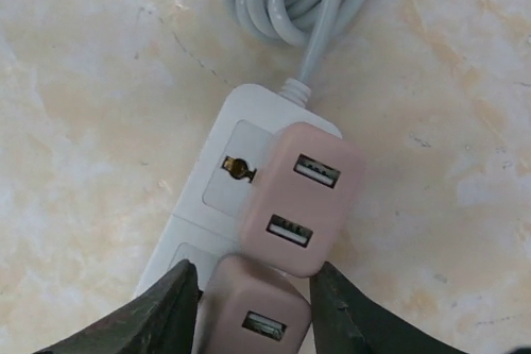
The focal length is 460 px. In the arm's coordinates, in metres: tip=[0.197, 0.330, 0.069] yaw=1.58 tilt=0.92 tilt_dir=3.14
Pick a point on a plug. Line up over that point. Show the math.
Plug: pixel (257, 317)
Where the gripper would land: (256, 267)
Gap right in the picture: about 0.000 m
Gap up in the picture: about -0.012 m
Picture right, in the arm's axes = (cos(yaw), sin(yaw)) = (cos(1.58), sin(1.58)) = (-0.009, 1.000)
Picture up, in the arm's axes = (-sin(yaw), cos(yaw)) = (-1.000, -0.009)
Move = gap right * picture right + gap up * picture up = 0.000 * (-0.009, 1.000) + (-0.012) * (-1.000, -0.009) = (0.012, 0.000) m
New position = tip + move = (0.197, 0.330) + (0.012, 0.000) = (0.209, 0.330) m
Distance to move = sqrt(0.012^2 + 0.000^2) = 0.012 m
Lined up before the move (within 0.02 m)? 0.012 < 0.02, so yes
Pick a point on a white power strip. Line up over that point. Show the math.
White power strip: pixel (198, 238)
Where the gripper would land: (256, 267)
Gap right in the picture: about -0.022 m
Gap up in the picture: about 0.008 m
Picture right, in the arm's axes = (cos(yaw), sin(yaw)) = (cos(1.58), sin(1.58)) = (-0.009, 1.000)
Picture up, in the arm's axes = (-sin(yaw), cos(yaw)) = (-1.000, -0.009)
Move = gap right * picture right + gap up * picture up = -0.022 * (-0.009, 1.000) + 0.008 * (-1.000, -0.009) = (-0.008, -0.022) m
New position = tip + move = (0.197, 0.330) + (-0.008, -0.022) = (0.189, 0.308) m
Distance to move = sqrt((-0.008)^2 + (-0.022)^2) = 0.023 m
Lined up before the move (within 0.02 m)? 0.023 >= 0.02, so no
